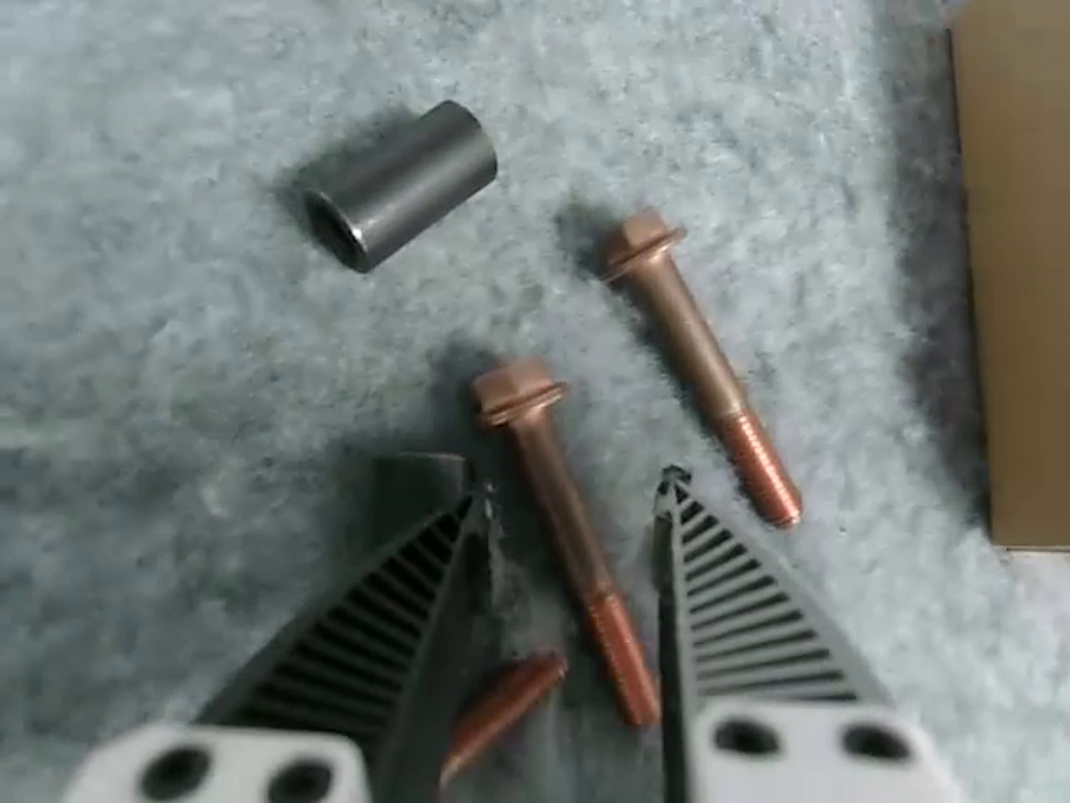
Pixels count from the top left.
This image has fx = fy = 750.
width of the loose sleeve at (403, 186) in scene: 1.9 cm
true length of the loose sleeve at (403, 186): 3.7 cm
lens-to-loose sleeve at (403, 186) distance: 13.7 cm
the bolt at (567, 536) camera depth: 14.2 cm
